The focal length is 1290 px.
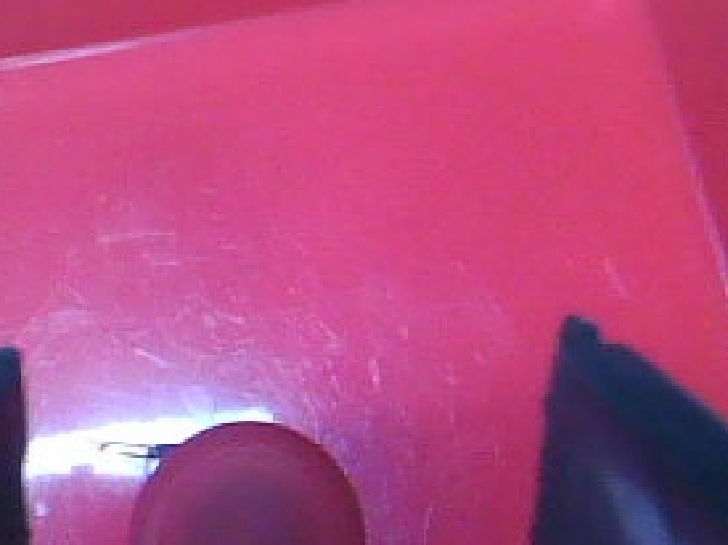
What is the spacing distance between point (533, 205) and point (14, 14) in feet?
0.418

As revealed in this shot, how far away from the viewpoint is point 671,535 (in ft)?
0.276

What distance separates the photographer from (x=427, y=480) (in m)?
0.293

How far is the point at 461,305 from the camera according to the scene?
0.988 ft

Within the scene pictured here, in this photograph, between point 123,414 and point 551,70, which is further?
point 551,70

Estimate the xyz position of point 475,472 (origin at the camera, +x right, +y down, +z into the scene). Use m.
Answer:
(0.024, 0.043, 0.295)

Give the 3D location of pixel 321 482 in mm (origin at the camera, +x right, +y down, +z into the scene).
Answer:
(-7, 34, 214)

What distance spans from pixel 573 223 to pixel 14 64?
13.6cm

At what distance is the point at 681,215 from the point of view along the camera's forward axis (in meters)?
0.313

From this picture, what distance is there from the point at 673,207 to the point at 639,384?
0.224 m

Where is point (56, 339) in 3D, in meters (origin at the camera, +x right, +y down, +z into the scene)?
(-0.067, 0.015, 0.285)

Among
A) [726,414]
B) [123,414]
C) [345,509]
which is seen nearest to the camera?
[345,509]

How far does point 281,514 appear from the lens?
0.691 feet

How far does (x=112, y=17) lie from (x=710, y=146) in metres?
0.143

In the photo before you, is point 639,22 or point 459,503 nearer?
point 459,503

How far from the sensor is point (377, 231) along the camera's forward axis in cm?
30.1

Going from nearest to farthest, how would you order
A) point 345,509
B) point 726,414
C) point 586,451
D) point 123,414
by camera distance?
point 586,451, point 345,509, point 123,414, point 726,414

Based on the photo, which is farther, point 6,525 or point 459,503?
point 459,503

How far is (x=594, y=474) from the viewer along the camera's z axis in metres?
0.096

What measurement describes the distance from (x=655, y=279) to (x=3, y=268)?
0.490ft

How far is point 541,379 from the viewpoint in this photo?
0.300 meters

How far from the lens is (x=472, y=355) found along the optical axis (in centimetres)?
29.9

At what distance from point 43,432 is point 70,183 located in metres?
0.055
